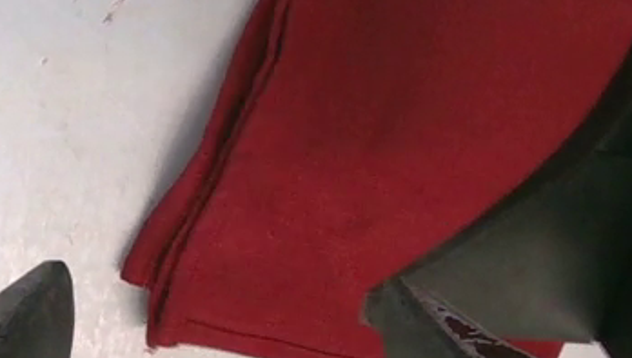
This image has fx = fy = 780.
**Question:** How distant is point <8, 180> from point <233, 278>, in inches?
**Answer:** About 3.6 in.

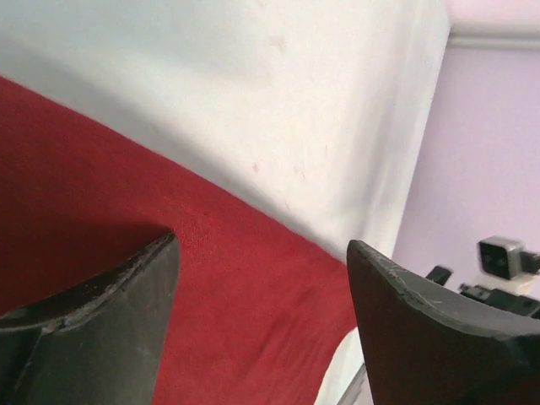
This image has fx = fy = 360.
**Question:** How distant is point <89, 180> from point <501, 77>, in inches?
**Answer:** About 29.4 in.

